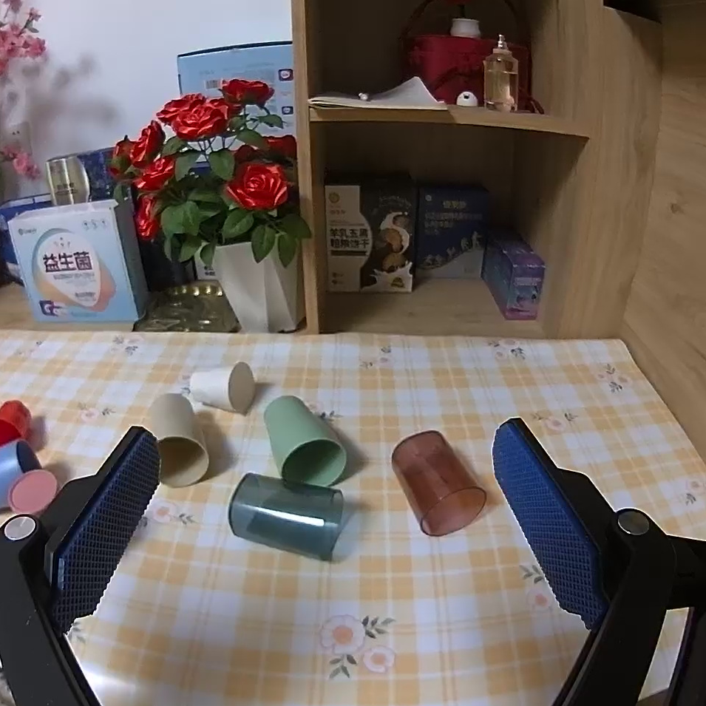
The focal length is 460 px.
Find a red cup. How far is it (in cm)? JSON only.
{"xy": [7, 426], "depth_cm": 47.2}
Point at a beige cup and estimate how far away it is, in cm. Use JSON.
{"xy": [175, 426], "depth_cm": 45.8}
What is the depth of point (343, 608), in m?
0.338
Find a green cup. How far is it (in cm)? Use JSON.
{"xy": [290, 436], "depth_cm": 44.9}
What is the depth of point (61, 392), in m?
0.611
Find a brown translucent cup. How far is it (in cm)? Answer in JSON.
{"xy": [446, 500], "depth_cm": 37.5}
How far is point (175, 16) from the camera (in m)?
0.813
